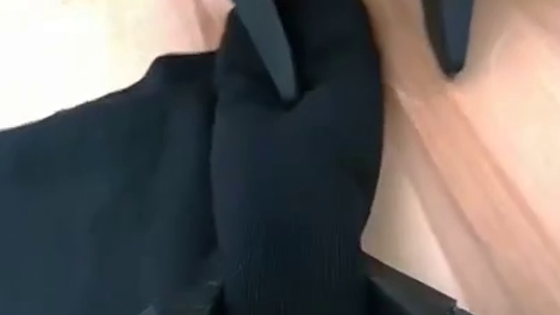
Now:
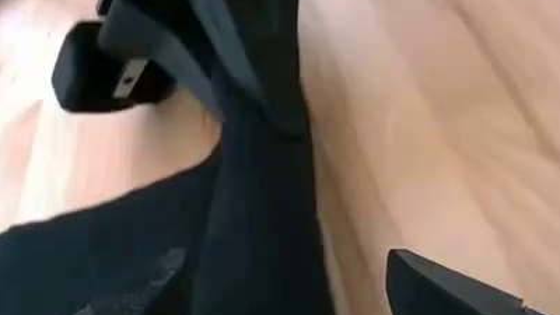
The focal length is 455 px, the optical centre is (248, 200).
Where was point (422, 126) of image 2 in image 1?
[536, 49]
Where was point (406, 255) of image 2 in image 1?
on the gripper
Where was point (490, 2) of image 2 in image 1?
out of view
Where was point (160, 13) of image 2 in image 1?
out of view
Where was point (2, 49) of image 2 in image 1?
out of view
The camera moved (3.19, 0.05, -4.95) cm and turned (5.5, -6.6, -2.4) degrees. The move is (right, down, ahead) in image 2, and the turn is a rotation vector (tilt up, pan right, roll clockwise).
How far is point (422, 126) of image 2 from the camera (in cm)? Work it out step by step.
In image 1: (536, 49)
Lens distortion: small
Without the rotation = (536, 49) rotated by (-5.5, 6.6, 2.4) degrees = (612, 99)
Disparity in x = 612 - 422 = 190 px
Pixels from centre = 612 - 248 = 364 px
Depth = (focal length · move right - pixels from centre · move ahead) / disparity = (455 · 3.19 - 364 · (-4.95)) / 190 = (1451.45 - (-1801.8)) / 190 = 3253.25 / 190 = 17.1 cm
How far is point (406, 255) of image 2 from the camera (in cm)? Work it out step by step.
In image 1: it moves with the camera, so can't triangulate
Estimated depth ≈ 10.1 cm
